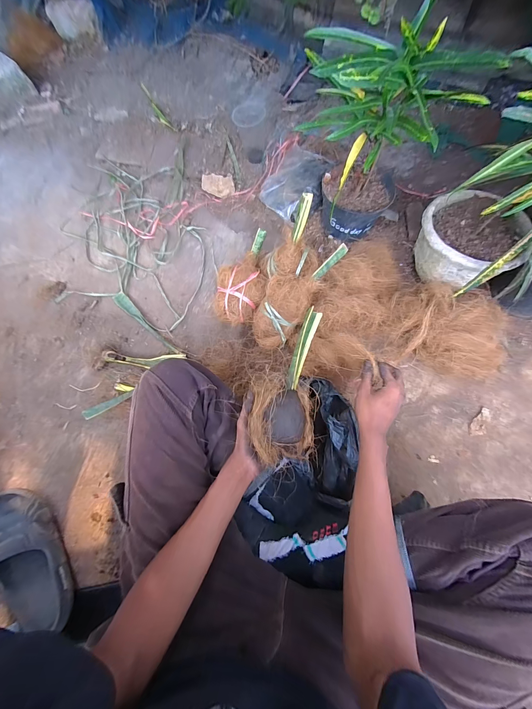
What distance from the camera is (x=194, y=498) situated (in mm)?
435

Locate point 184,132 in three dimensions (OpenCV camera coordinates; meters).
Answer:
(-0.249, -0.683, 0.850)

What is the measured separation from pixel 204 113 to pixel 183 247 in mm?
485

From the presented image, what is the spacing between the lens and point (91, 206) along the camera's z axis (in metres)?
0.79

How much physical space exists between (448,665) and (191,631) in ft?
1.04

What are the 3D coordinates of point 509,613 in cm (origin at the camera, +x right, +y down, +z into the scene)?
(29.2, 31.0, 33.1)

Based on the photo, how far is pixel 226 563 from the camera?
1.392ft

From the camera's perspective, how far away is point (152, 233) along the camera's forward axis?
77.0cm

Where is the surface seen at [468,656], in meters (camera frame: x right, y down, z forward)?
(0.245, 0.365, 0.334)

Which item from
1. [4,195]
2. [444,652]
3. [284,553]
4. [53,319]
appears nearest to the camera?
[444,652]

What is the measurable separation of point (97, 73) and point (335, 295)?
1153mm

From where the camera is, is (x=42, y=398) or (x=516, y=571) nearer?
(x=516, y=571)

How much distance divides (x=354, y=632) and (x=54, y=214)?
3.677 feet

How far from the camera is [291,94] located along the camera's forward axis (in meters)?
0.88

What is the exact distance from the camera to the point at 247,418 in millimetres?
462

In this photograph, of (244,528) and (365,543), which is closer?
(365,543)

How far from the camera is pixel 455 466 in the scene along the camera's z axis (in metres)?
0.60

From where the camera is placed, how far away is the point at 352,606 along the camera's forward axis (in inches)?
13.11

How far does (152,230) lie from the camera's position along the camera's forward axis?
771 millimetres

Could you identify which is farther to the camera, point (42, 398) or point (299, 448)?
point (42, 398)

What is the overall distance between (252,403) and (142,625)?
29.8 centimetres

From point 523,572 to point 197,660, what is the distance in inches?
16.34

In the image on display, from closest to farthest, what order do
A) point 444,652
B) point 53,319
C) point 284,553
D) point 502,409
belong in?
point 444,652 → point 284,553 → point 502,409 → point 53,319
